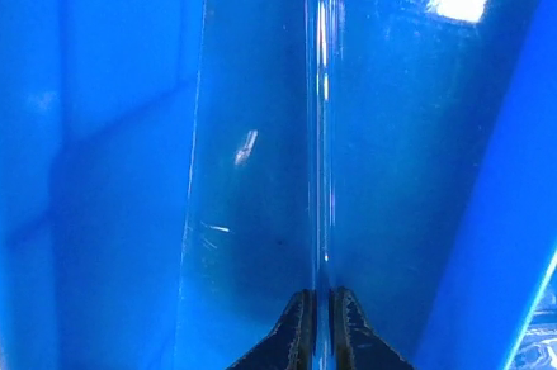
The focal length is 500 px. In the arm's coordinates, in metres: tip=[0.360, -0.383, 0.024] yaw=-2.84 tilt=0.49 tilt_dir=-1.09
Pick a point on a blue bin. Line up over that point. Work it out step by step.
Blue bin: at (184, 128)
Going straight down, the gripper lands at: (326, 292)
Gap right in the image ≈ -0.038 m
Gap up in the image ≈ 0.050 m
Image right, in the arm's axes = (cos(yaw), sin(yaw)) = (cos(-2.84), sin(-2.84)) = (-0.955, -0.297)
Image up, in the arm's axes = (-sin(yaw), cos(yaw)) = (0.297, -0.955)
Move = gap right × image right + gap up × image up = -0.038 × (-0.955, -0.297) + 0.050 × (0.297, -0.955) = (0.051, -0.036) m
New position = tip + move = (0.360, -0.383) + (0.051, -0.036) = (0.411, -0.419) m
Distance to move = √(0.051² + (-0.036)²) = 0.062 m
Lined up to begin with (within 0.02 m)? 0.062 ≥ 0.02, so no
